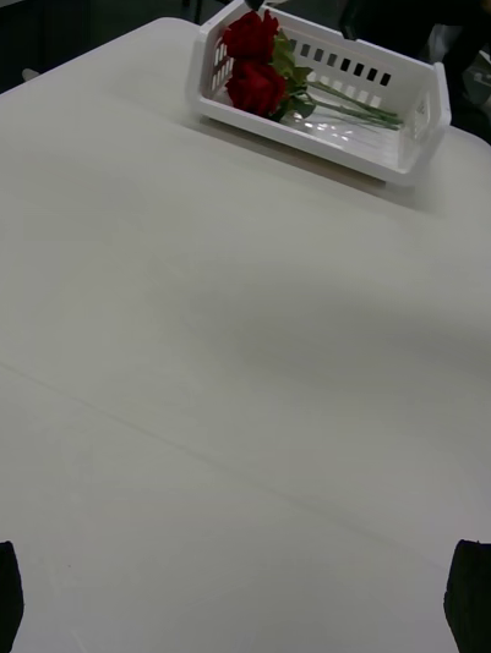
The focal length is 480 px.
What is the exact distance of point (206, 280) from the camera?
500 mm

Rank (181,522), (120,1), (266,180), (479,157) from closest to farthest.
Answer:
(181,522), (266,180), (479,157), (120,1)

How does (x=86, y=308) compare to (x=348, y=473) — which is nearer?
(x=348, y=473)

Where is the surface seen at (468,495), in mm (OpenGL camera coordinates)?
(189, -144, -410)

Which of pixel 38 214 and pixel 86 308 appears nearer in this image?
pixel 86 308

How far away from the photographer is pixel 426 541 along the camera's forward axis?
37.4cm

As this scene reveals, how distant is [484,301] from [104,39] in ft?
8.950

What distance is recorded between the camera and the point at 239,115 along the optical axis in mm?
685

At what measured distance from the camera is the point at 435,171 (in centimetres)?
80.7

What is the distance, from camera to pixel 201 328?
1.497ft

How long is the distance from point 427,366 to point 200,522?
0.946 ft

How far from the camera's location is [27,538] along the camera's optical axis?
306mm

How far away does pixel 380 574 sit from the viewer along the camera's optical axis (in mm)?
349

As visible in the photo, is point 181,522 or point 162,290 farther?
point 162,290

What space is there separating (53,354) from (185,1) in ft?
11.973

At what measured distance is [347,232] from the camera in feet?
2.039

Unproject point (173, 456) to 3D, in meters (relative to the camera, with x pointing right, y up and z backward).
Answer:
(-0.055, -0.100, -0.367)

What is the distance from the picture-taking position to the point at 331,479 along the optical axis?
0.388 metres

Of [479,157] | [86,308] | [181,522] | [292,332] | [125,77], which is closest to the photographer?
[181,522]

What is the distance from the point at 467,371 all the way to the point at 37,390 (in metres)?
0.419

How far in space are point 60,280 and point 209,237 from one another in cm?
17.5

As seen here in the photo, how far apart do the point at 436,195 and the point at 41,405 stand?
2.147 ft

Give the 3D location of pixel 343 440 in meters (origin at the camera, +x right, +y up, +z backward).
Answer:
(0.084, -0.098, -0.415)
